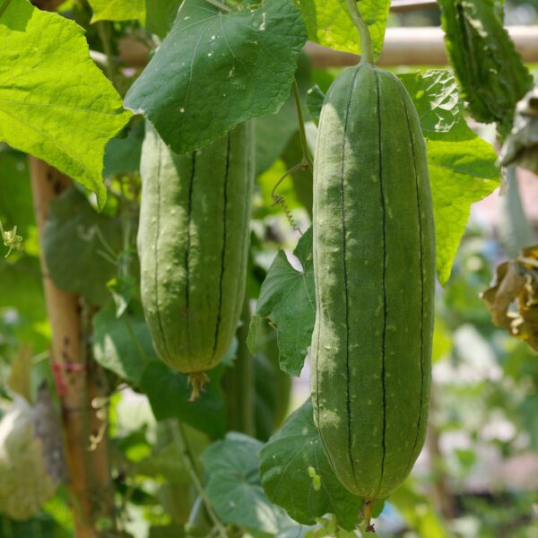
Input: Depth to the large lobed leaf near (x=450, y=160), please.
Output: About 118.6 cm
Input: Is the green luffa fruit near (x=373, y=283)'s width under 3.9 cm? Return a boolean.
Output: False
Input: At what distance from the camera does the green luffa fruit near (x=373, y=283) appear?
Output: About 95.0 cm
